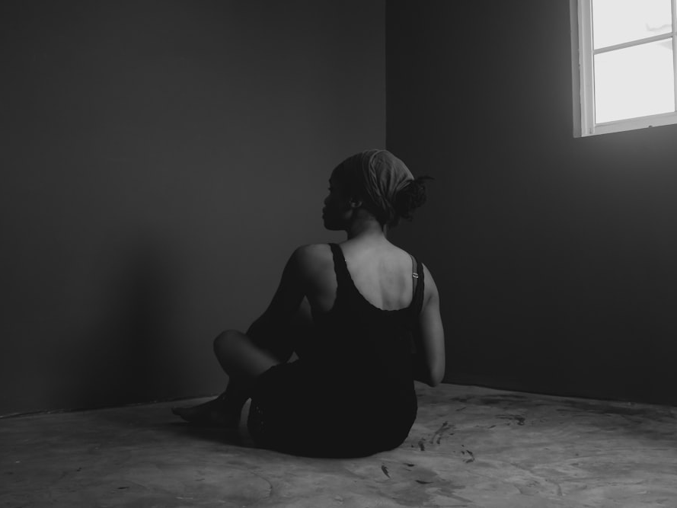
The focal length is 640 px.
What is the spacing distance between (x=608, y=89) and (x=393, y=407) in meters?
2.08

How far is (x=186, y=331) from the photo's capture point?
290 cm

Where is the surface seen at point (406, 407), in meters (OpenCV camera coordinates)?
(0.20, 0.45, 1.87)

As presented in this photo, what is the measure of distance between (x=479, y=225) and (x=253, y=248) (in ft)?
3.97

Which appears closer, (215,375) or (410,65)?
(215,375)

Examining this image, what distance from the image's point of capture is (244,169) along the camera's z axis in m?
3.14

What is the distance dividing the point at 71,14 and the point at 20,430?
1.61 meters

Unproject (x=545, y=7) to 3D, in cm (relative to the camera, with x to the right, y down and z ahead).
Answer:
(105, -125, 325)

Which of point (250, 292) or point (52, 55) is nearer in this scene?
point (52, 55)

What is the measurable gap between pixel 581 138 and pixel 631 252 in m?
0.60

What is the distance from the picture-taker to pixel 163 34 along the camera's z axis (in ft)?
9.45

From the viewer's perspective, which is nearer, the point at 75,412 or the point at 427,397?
the point at 75,412

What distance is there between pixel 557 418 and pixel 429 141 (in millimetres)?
1779

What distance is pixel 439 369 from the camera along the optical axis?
80.1 inches

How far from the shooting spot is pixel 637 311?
9.39 ft

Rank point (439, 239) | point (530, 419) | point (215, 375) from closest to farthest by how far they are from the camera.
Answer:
point (530, 419) < point (215, 375) < point (439, 239)

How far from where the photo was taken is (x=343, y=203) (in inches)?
77.8

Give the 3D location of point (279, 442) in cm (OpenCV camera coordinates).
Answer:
(-17, 55, 188)

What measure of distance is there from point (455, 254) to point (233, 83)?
1.47 m

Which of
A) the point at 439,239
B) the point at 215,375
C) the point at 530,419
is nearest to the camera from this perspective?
the point at 530,419

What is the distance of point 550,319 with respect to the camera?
124 inches

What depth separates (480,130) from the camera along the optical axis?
3.48 meters

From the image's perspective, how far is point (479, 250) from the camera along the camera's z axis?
343 centimetres
